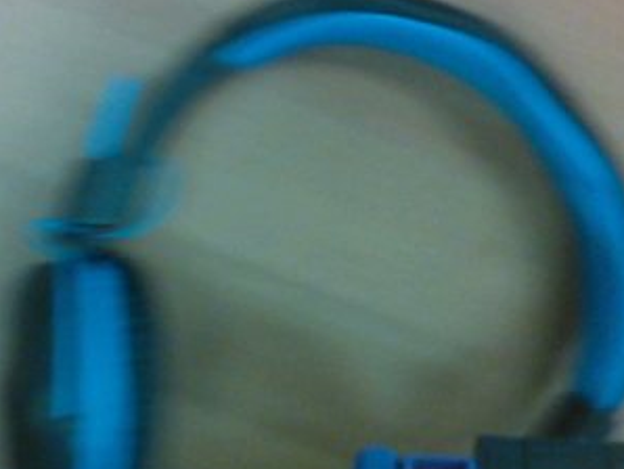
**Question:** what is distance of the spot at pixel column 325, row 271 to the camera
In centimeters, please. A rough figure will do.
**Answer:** About 36 centimeters

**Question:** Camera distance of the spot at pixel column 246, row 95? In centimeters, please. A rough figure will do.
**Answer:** About 35 centimeters

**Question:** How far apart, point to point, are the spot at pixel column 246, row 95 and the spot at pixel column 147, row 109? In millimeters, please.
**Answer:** About 27 millimeters

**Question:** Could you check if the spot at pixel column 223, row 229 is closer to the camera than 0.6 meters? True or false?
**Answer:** True

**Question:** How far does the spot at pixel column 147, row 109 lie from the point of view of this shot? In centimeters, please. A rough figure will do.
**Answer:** About 35 centimeters

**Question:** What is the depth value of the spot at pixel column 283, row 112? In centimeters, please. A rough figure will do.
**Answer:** About 35 centimeters

